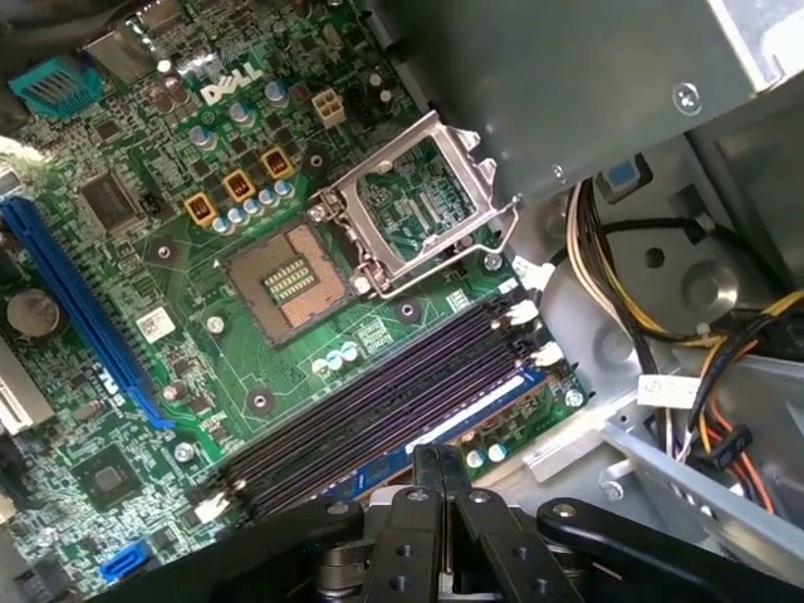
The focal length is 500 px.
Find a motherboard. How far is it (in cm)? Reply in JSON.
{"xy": [196, 308], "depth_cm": 21.0}
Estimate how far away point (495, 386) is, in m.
0.21
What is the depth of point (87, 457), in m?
0.21
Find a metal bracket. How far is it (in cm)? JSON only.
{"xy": [339, 204], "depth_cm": 20.9}
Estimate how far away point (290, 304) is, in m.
0.21
